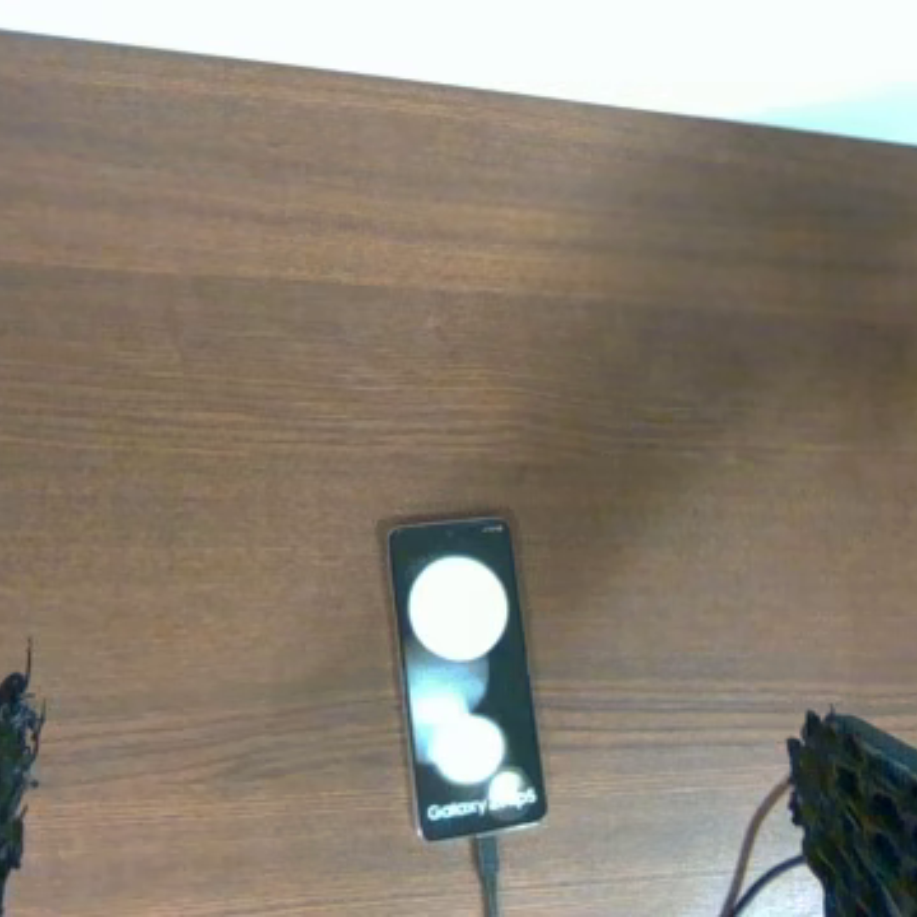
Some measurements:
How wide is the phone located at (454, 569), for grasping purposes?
The phone located at (454, 569): about 7.1 cm.
